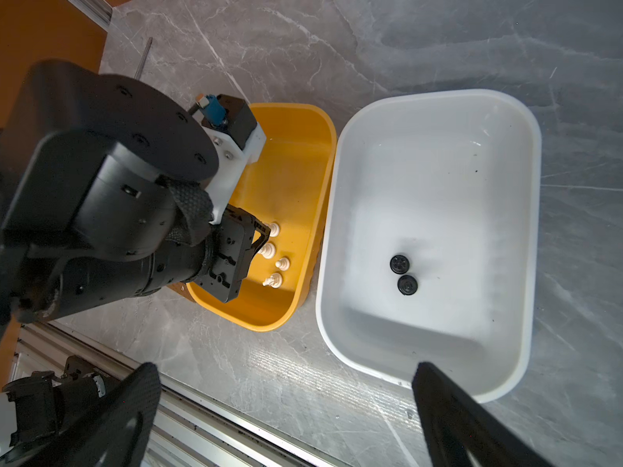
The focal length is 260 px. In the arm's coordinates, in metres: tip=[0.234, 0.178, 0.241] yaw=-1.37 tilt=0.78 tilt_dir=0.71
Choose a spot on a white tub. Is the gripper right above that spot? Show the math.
White tub: pixel (438, 98)
Where the gripper would land: (370, 310)
Gap right in the picture: about 0.082 m
Gap up in the picture: about 0.185 m
Picture right, in the arm's axes = (cos(yaw), sin(yaw)) = (cos(-1.37), sin(-1.37)) = (0.199, -0.980)
Picture up, in the arm's axes = (-sin(yaw), cos(yaw)) = (0.980, 0.199)
Move = gap right * picture right + gap up * picture up = 0.082 * (0.199, -0.980) + 0.185 * (0.980, 0.199) = (0.198, -0.044) m
New position = tip + move = (0.234, 0.178) + (0.198, -0.044) = (0.432, 0.134) m
Length of the move = sqrt(0.198^2 + (-0.044)^2) = 0.203 m
Lined up (within 0.02 m)? 0.203 >= 0.02, so no
